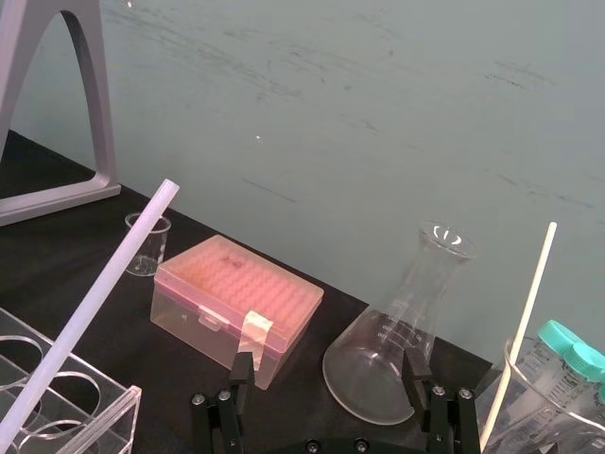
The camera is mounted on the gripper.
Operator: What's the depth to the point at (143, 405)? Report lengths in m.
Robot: 0.239 metres or so.
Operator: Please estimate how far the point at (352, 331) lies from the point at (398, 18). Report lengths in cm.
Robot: Approximately 48.7 centimetres.
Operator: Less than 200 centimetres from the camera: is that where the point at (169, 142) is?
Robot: yes
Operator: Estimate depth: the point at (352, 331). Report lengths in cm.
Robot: Roughly 30.0 centimetres.
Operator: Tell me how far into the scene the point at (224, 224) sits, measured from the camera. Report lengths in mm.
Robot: Depth: 778 millimetres.
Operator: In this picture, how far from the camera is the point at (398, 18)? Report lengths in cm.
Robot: It's about 55.5 centimetres away.
